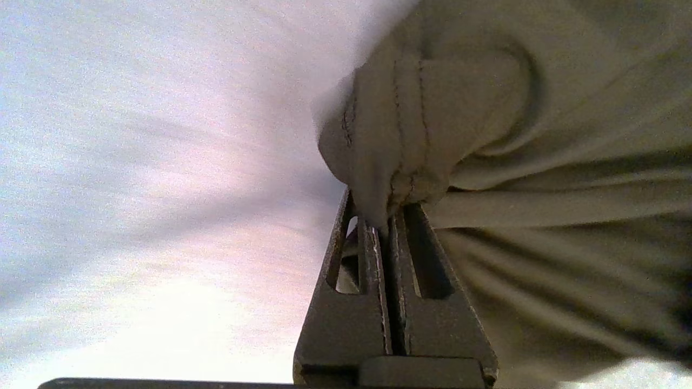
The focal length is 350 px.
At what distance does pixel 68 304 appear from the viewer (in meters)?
0.160

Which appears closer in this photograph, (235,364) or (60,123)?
(60,123)

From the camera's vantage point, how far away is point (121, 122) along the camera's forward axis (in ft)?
0.476

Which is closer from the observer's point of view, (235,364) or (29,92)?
(29,92)

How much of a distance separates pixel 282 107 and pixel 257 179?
0.035 m

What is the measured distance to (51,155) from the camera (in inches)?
5.67

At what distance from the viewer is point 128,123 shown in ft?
0.478

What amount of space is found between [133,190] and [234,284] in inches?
2.49

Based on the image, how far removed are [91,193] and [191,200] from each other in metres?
0.042

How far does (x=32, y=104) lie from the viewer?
13.8 cm

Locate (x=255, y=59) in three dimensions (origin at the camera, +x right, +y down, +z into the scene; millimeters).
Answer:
(-38, -61, 150)

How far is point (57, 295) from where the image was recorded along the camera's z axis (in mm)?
156

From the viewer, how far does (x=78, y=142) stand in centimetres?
14.4

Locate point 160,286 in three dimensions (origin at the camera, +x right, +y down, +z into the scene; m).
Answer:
(-0.086, 0.040, 0.165)

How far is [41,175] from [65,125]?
2.4 centimetres

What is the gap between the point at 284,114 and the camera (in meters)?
0.159

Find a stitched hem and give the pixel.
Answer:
(401, 157)

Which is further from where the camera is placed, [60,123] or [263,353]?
[263,353]
